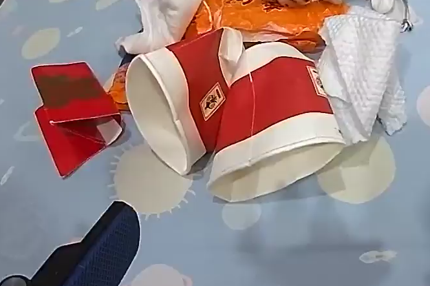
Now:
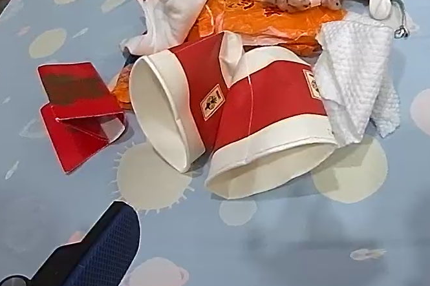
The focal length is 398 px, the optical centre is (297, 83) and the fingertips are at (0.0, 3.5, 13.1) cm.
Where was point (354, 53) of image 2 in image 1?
[360, 49]
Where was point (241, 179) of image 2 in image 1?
[244, 181]
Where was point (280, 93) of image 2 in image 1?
[283, 90]
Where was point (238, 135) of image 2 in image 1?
[241, 135]
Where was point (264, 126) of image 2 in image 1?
[267, 126]
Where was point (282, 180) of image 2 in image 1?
[287, 181]
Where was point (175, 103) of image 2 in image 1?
[174, 103]
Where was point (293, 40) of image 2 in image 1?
[295, 35]
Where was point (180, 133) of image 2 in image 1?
[179, 134]
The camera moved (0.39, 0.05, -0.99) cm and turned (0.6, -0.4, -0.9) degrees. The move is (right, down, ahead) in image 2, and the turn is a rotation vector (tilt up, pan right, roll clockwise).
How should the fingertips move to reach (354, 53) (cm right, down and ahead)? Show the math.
Match in image 1: (360, 49)
Lens distortion: small
With the camera's turn undone = (360, 49) rotated by (-0.6, 0.4, 0.9) degrees = (363, 54)
Disparity in x = 363 - 354 = 9 px, too small to triangulate
Estimated depth ≈ 24.3 cm
Right of the camera = (x - centre x) × depth / focal length = (354 - 297) × 24.3 / 398 = 3.5 cm
Down from the camera = (y - centre y) × depth / focal length = (53 - 83) × 24.3 / 398 = -1.8 cm
From the fingertips = (right, down, depth) - fingertips = (3.5, -1.8, 24.3) - (0.0, 3.5, 13.1) = (3.5, -5.3, 11.2) cm
Between the fingers? no
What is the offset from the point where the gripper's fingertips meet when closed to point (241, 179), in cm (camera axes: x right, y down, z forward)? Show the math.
Match in image 1: (244, 181)
Lens distortion: small
With the camera's turn undone = (244, 181) rotated by (-0.6, 0.4, 0.9) degrees = (245, 185)
Disparity in y = 185 - 179 = 6 px, too small to triangulate
Estimated depth ≈ 24.4 cm
Right of the camera ≈ -3.6 cm
Down from the camera ≈ 6.0 cm
From the fingertips = (right, down, depth) - fingertips = (-3.6, 6.0, 24.4) - (0.0, 3.5, 13.1) = (-3.6, 2.5, 11.3) cm
Between the fingers? no
